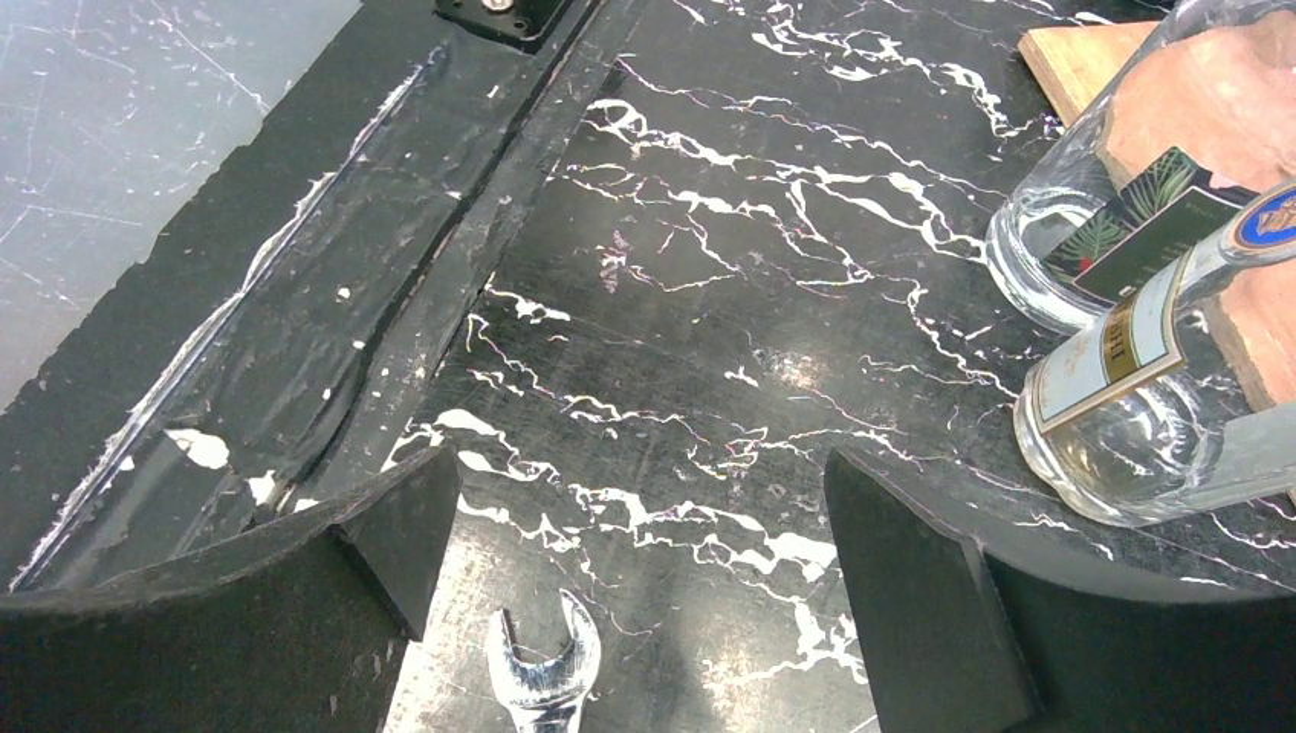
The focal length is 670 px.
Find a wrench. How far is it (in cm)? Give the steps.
Location: (540, 672)
Edge pixels: (488, 661), (601, 661)
Size in the image = 601 - 488 = 113 px
Actual size: about 4.3 cm
Depth = focal length * actual size / size in the image = 670 * 4.3 / 113 = 25.5 cm
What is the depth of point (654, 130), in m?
0.38
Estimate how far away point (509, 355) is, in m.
0.31
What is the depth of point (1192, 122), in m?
0.24
